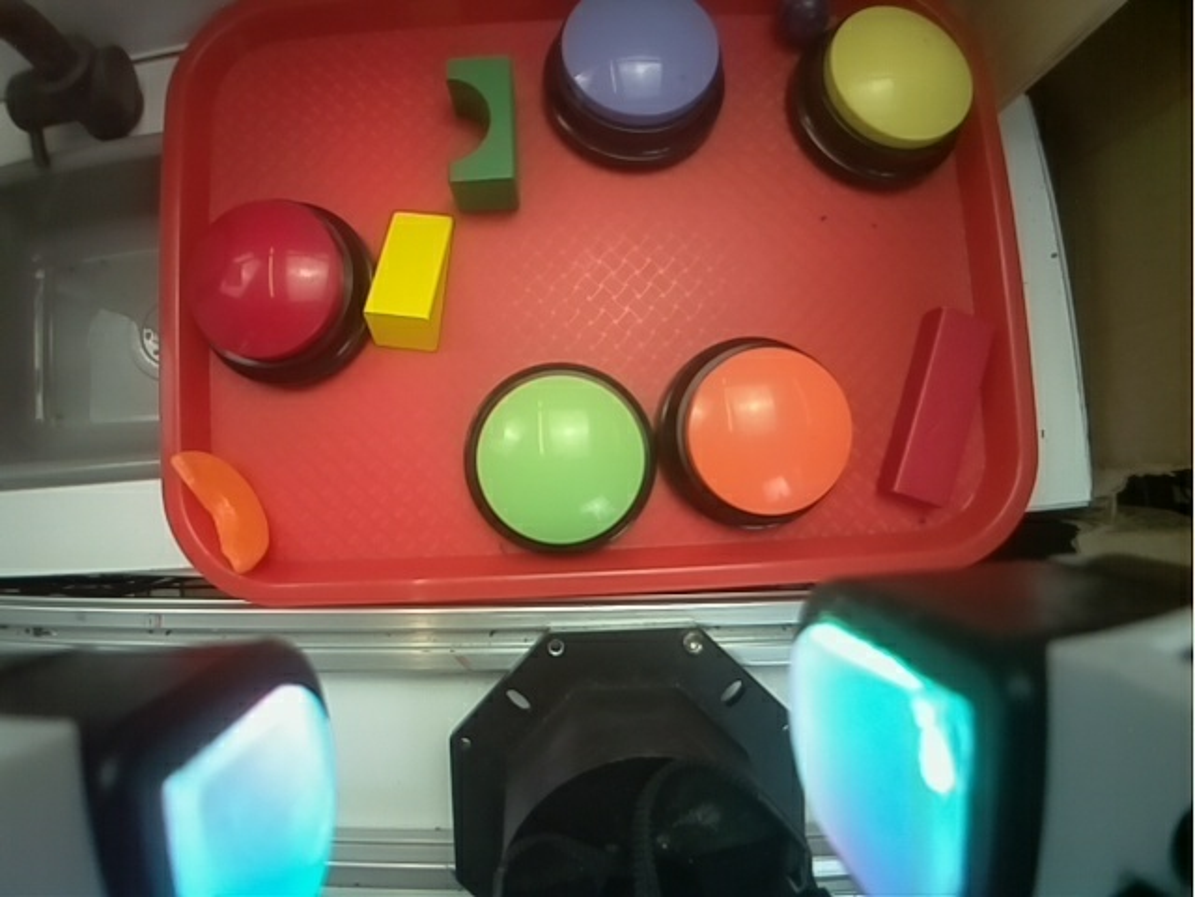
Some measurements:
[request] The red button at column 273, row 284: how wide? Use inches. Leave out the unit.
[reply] 3.4
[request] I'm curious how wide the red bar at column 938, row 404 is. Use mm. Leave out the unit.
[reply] 40
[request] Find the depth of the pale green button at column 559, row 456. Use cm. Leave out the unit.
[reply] 29.2
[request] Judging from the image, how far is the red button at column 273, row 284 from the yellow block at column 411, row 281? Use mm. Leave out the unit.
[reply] 67
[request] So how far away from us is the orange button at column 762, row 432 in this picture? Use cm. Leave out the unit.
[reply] 29.3
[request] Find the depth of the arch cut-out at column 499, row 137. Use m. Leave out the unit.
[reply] 0.309
